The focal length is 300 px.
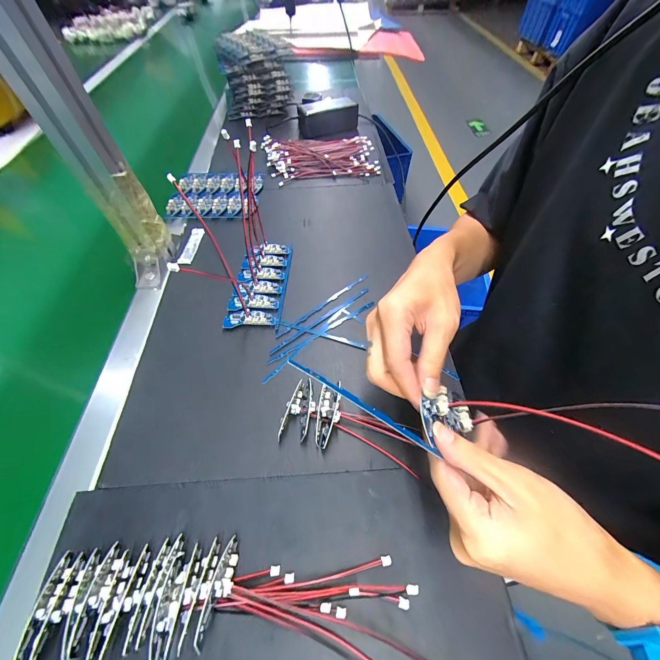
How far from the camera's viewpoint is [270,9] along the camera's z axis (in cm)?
129.9

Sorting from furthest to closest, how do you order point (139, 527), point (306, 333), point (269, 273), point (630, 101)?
point (269, 273)
point (306, 333)
point (139, 527)
point (630, 101)

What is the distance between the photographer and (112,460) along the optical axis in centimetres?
28.6

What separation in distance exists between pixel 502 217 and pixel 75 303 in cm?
100.5

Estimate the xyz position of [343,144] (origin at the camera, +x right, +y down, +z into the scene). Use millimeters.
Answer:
(27, -373, 593)

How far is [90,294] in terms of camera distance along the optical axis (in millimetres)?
845

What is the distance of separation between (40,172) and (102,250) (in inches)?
8.43

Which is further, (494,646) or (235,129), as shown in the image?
(235,129)

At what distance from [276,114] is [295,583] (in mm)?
865

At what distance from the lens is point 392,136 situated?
1393mm

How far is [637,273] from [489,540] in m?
0.19

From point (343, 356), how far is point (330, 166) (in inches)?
16.72

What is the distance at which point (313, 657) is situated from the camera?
0.22 metres

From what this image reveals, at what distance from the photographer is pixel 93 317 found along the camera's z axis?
32.88 inches

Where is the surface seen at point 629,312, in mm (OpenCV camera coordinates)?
(206, -12, 203)

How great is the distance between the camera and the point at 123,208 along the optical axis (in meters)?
0.35

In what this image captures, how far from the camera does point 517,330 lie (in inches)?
11.80

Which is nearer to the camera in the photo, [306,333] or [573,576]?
[573,576]

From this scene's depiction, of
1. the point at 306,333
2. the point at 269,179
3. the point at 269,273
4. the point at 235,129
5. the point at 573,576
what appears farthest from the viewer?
the point at 235,129

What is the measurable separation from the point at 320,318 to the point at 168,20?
1.52 metres

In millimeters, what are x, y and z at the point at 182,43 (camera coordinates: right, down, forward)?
(-651, -1263, 1303)

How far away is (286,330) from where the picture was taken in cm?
36.7

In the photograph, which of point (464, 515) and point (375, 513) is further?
point (375, 513)
